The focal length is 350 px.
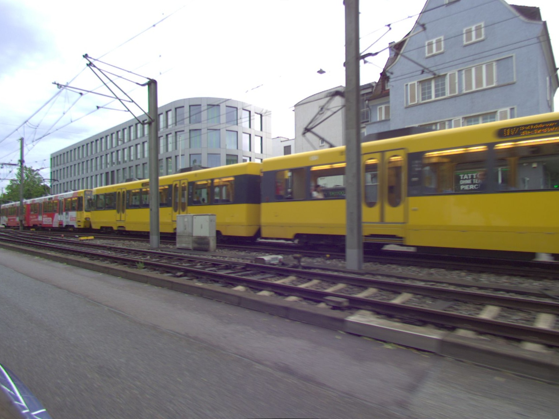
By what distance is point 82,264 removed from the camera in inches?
396

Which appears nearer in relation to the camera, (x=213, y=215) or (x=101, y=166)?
(x=213, y=215)

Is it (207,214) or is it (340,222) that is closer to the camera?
(340,222)

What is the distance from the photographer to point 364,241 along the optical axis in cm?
892

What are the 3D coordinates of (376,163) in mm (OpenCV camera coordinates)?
(2818, -1286, 10085)

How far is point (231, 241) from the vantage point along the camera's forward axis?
15643 millimetres

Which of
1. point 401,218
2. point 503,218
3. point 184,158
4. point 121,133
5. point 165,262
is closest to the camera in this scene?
point 503,218

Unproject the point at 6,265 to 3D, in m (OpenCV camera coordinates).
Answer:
(-8.62, 1.71, 11.20)

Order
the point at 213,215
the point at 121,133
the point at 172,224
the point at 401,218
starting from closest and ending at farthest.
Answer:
the point at 401,218, the point at 213,215, the point at 172,224, the point at 121,133

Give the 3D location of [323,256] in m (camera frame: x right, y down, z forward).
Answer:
(1.47, 1.52, 11.53)

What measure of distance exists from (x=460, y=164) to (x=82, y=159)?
8451 cm

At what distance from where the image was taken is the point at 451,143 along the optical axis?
869 centimetres

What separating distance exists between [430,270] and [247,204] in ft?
24.5

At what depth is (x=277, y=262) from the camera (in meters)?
10.0

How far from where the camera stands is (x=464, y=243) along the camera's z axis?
27.7 feet

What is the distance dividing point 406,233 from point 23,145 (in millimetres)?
47612

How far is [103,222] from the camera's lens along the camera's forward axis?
24.5m

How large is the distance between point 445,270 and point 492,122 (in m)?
3.68

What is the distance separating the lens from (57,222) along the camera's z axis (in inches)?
1274

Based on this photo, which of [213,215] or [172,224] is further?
[172,224]

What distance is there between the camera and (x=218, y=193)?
19.4 metres

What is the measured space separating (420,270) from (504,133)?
370cm

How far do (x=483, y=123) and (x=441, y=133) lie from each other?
3.18 ft
